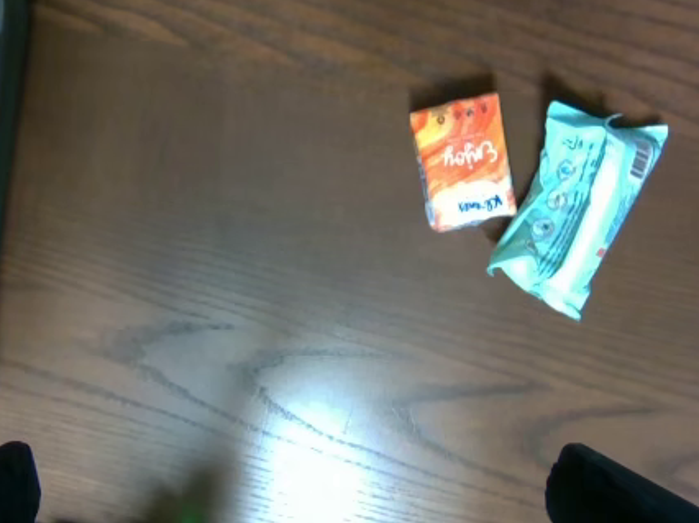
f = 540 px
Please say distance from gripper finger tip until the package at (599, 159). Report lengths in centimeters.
31.2

